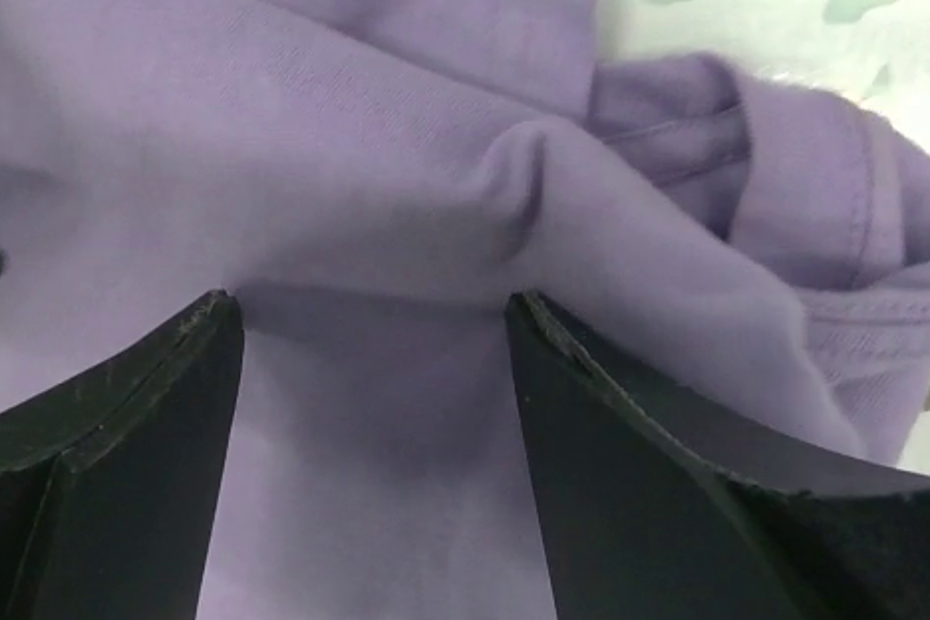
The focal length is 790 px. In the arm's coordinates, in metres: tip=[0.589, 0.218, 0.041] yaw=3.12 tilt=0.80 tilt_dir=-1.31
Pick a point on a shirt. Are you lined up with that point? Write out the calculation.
Shirt: pixel (324, 120)
Going straight down, the gripper lands at: (372, 306)
Error right in the picture ≈ -0.007 m
Error up in the picture ≈ 0.035 m
Picture right, in the arm's axes = (cos(yaw), sin(yaw)) = (cos(3.12), sin(3.12)) = (-1.000, 0.022)
Picture up, in the arm's axes = (-sin(yaw), cos(yaw)) = (-0.022, -1.000)
Move = error right × picture right + error up × picture up = -0.007 × (-1.000, 0.022) + 0.035 × (-0.022, -1.000) = (0.006, -0.035) m
New position = tip + move = (0.589, 0.218) + (0.006, -0.035) = (0.595, 0.183) m
Length of the move = √(0.006² + (-0.035)²) = 0.036 m
Lined up (within 0.02 m)? 0.036 ≥ 0.02, so no
